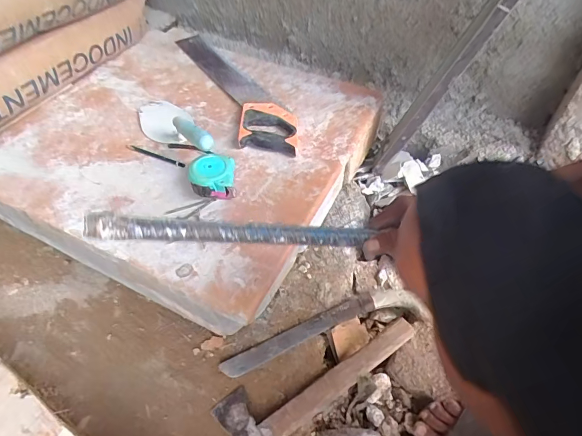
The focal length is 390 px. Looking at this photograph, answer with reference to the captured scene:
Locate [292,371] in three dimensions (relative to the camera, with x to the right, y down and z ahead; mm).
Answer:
(2, 239, 612)

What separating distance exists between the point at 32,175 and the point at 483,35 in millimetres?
793

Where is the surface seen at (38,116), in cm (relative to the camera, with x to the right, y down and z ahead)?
(-50.4, -20.2, 78.3)

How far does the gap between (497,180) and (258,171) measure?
46.9 cm

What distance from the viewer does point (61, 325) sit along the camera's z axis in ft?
2.16

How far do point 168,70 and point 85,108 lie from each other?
0.20m

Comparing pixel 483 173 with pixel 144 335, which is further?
pixel 144 335

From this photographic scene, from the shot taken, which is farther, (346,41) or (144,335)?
(346,41)

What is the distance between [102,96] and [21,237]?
33.0 centimetres

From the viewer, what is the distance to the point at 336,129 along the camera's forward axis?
781 mm

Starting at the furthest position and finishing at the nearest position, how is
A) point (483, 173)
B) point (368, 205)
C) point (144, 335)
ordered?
point (368, 205)
point (144, 335)
point (483, 173)

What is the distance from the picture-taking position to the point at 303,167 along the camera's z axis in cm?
70.8

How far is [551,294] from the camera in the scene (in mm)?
275

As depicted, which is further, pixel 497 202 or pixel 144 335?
pixel 144 335

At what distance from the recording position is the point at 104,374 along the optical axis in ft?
2.01

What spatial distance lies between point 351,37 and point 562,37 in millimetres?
411

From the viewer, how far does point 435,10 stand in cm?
78.3

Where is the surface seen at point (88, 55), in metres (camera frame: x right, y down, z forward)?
(-0.432, -0.348, 0.840)

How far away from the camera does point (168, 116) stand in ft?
2.49

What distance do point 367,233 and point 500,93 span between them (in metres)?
0.59

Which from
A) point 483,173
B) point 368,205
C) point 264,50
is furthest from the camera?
point 264,50

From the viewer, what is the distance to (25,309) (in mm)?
674

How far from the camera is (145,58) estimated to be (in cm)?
91.7
